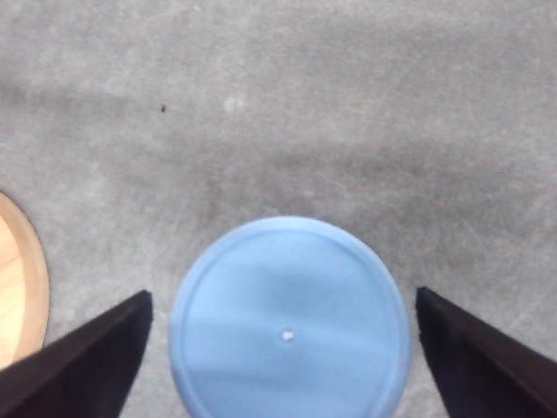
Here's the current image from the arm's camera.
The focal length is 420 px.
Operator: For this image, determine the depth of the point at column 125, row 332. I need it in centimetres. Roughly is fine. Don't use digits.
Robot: Eleven centimetres
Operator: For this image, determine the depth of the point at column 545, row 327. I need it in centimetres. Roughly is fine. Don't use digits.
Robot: Eighteen centimetres
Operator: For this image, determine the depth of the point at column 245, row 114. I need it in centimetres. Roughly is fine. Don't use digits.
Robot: Twenty-two centimetres
